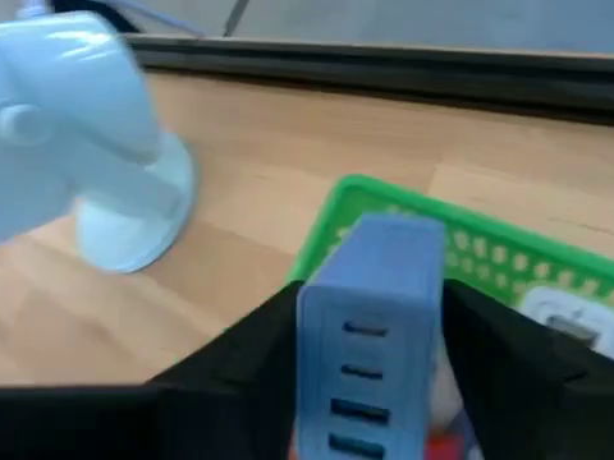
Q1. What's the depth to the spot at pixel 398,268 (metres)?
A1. 0.087

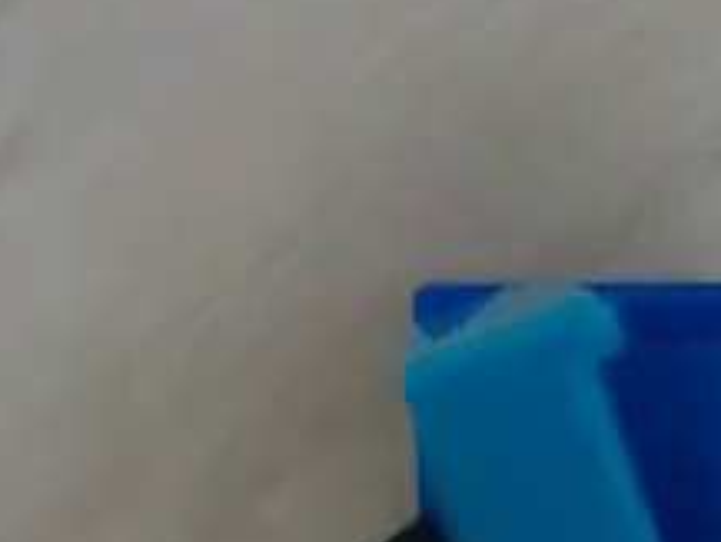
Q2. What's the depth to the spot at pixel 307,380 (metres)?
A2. 0.128

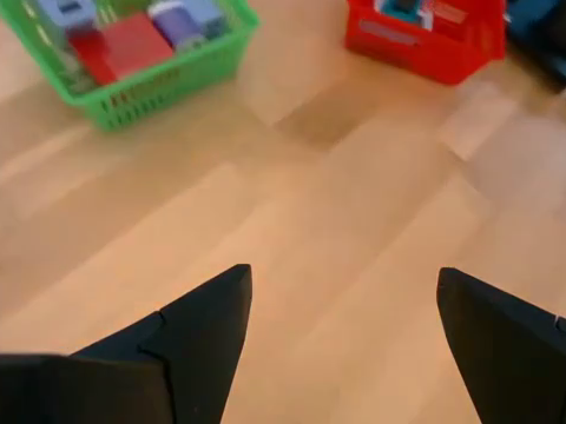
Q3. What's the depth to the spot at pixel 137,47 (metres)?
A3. 0.269

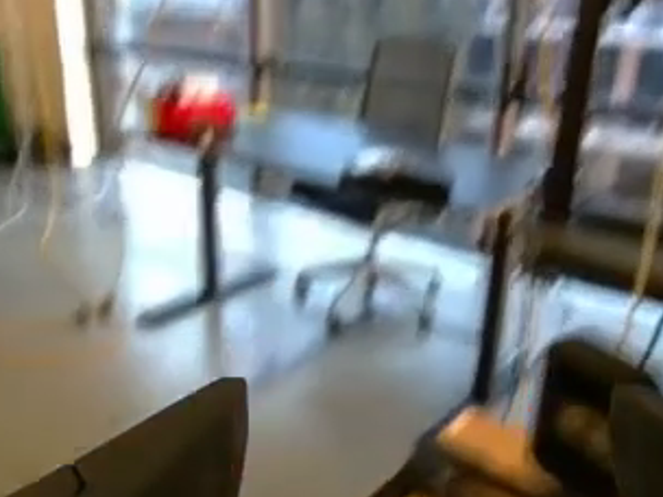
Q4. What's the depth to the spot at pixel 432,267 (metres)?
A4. 3.463

